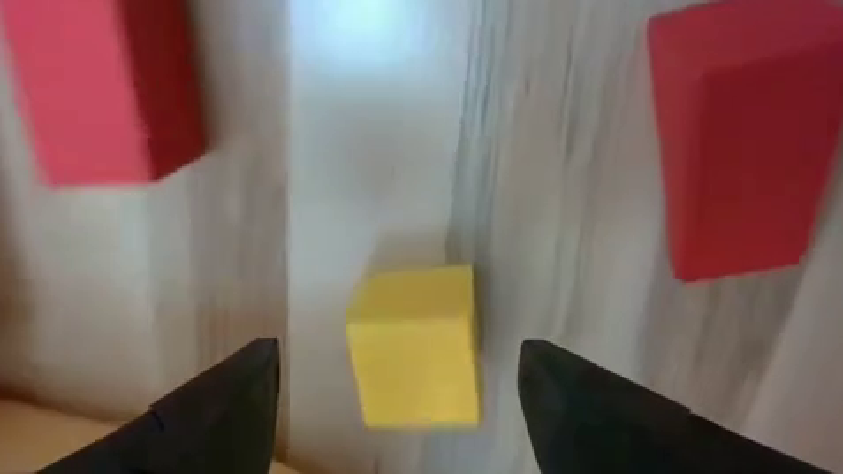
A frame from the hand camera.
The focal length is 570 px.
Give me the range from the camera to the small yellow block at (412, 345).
About 13.4 centimeters.

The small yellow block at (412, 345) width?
About 3.0 centimeters.

